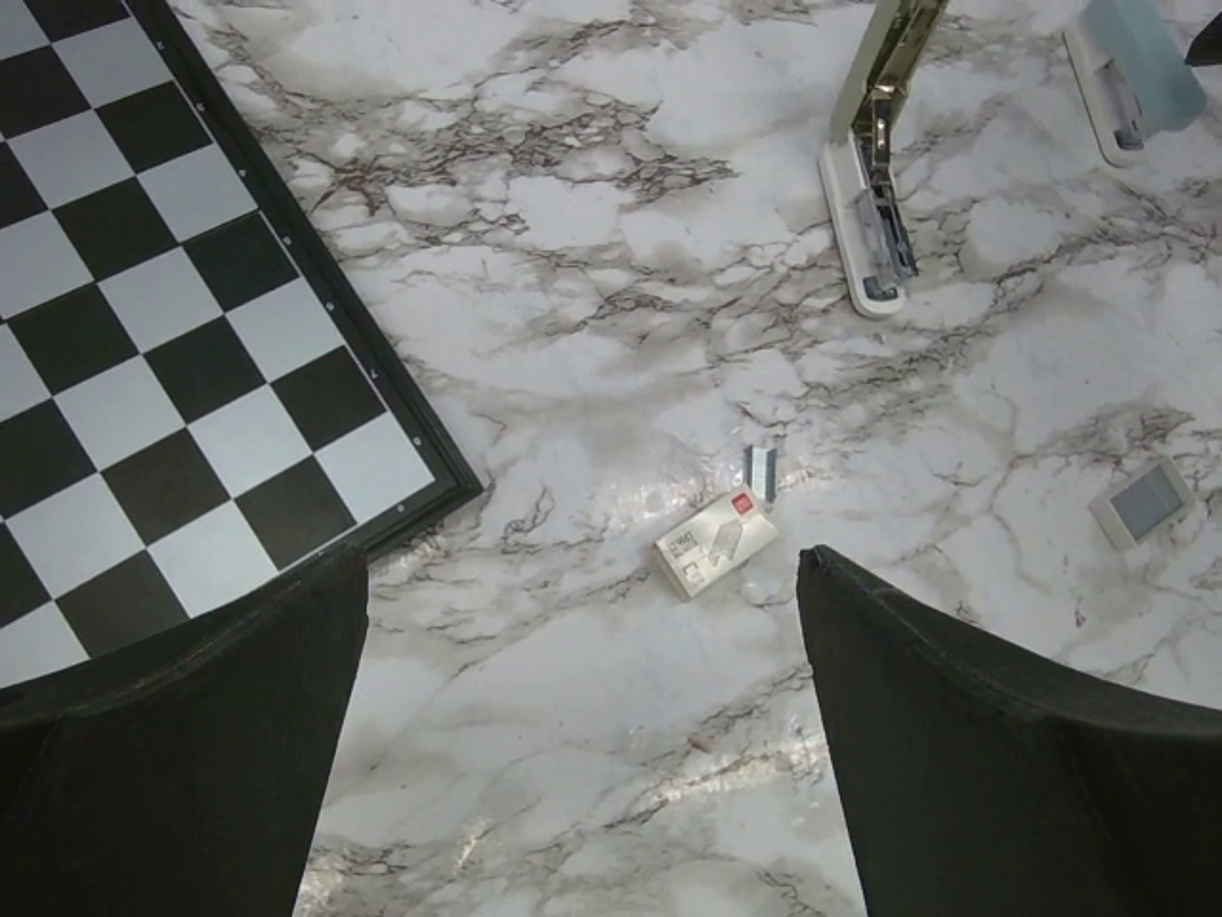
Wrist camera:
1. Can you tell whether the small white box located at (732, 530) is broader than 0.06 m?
no
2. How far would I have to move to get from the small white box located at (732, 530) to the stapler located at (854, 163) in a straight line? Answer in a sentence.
The segment joining the small white box located at (732, 530) and the stapler located at (854, 163) has a length of 0.207 m.
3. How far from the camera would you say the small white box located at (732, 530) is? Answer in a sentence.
The depth of the small white box located at (732, 530) is 0.348 m.
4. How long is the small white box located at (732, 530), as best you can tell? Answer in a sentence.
The span of the small white box located at (732, 530) along its longest direction is 0.055 m.
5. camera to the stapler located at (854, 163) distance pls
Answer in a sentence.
Relative to the camera, the stapler located at (854, 163) sits at a depth of 0.392 m.
